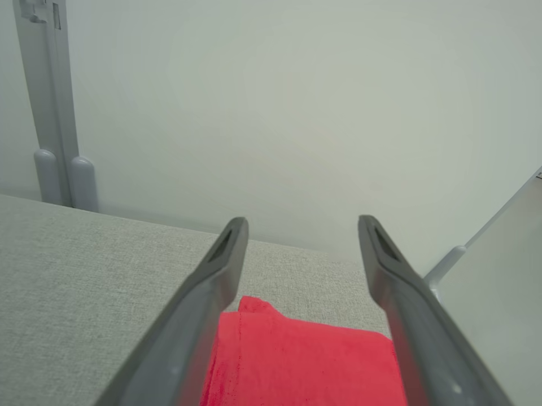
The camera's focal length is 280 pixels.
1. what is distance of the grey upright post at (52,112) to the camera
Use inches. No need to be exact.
20 inches
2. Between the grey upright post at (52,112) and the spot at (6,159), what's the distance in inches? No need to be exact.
6 inches
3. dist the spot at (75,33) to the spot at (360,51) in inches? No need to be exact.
18 inches
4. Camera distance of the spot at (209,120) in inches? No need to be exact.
21 inches
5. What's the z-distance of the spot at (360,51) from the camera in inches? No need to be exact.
18 inches
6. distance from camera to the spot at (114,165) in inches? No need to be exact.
23 inches
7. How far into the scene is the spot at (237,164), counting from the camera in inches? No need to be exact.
23 inches
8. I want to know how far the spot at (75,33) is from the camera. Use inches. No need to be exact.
17 inches
